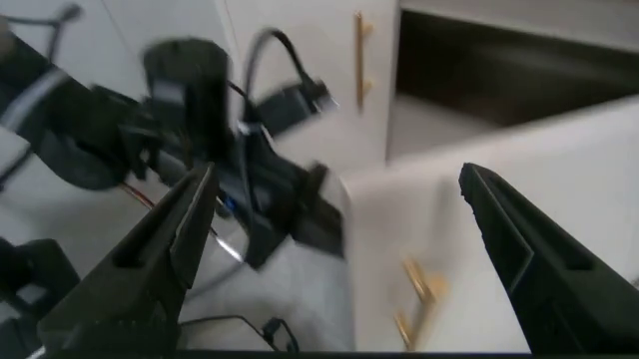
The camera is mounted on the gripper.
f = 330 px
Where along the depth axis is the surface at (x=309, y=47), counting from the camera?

Estimated at 23.1 inches.

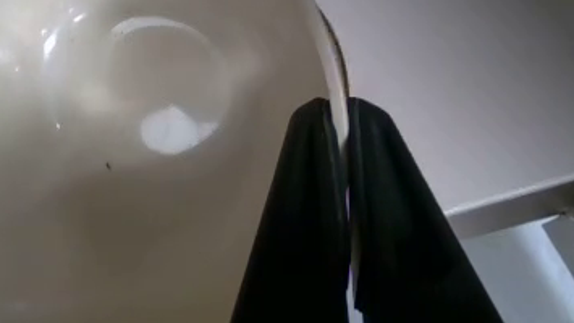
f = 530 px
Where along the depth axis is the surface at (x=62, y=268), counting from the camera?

Estimated at 6.9 inches.

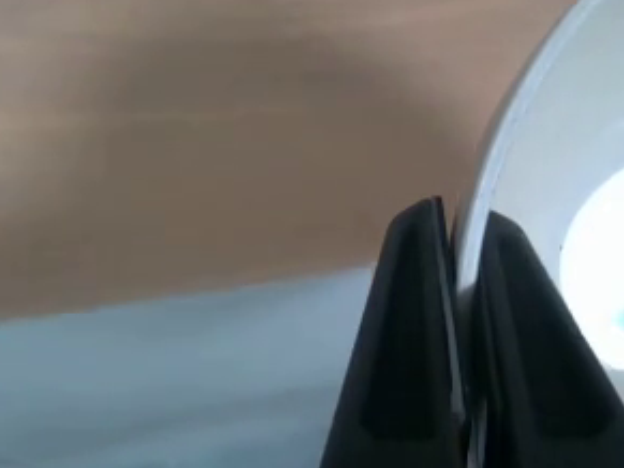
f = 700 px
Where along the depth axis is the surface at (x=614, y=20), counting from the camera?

Estimated at 5.0 inches.

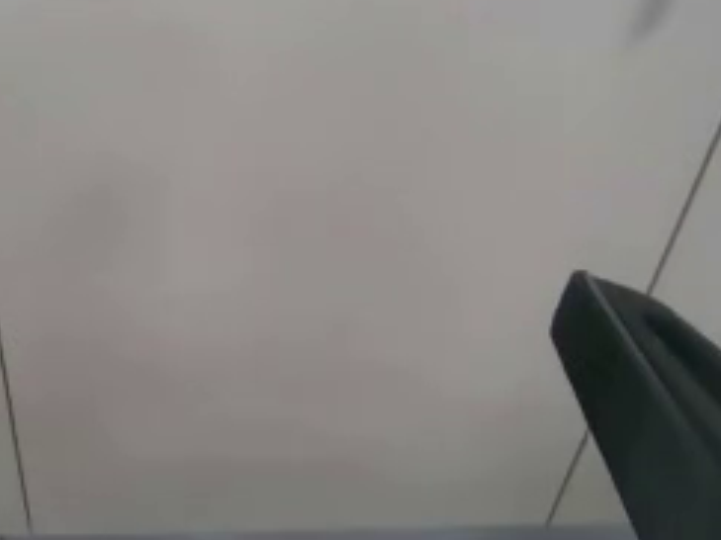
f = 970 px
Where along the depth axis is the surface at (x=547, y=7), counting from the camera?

Estimated at 20.6 inches.

